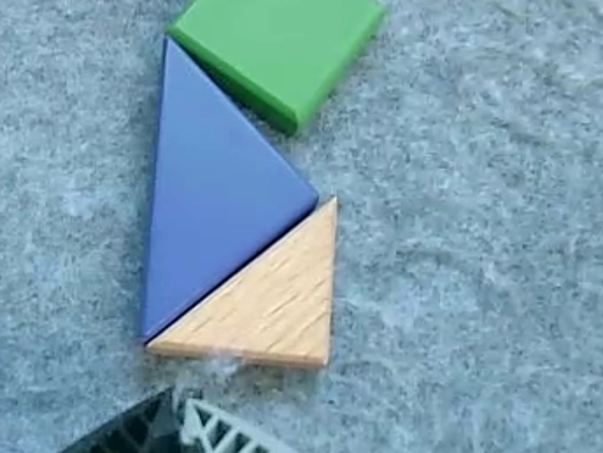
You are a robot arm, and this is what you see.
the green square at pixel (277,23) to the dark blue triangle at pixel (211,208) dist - 5 centimetres
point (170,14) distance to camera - 17 centimetres
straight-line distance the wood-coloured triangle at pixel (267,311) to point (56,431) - 5 centimetres
